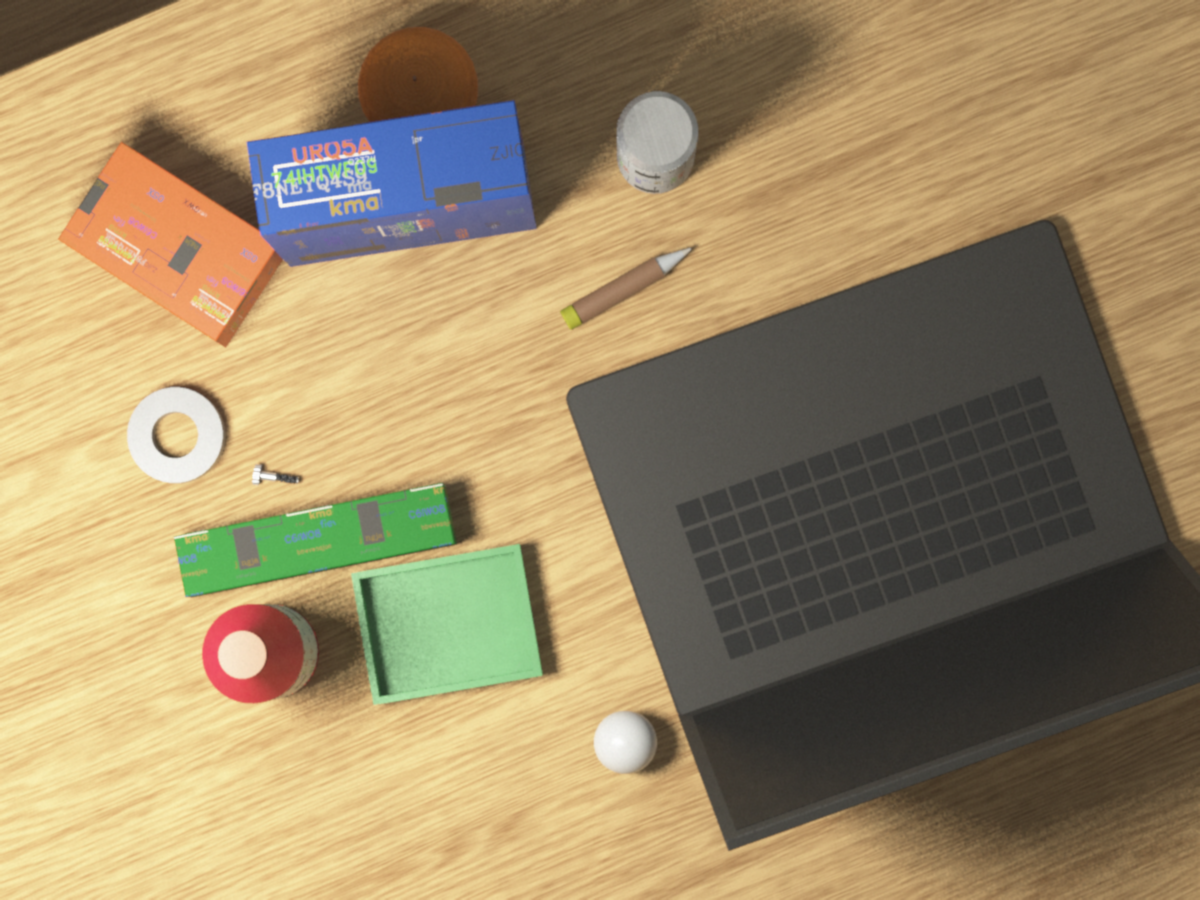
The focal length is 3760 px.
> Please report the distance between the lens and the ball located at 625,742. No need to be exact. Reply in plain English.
Estimated at 2.5 m.
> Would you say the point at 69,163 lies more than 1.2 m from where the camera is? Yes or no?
Yes
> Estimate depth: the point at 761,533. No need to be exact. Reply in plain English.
Its depth is about 2.6 m.
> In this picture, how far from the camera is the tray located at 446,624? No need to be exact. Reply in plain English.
The depth is 2.6 m.
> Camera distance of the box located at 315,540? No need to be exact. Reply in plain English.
Depth: 2.5 m.
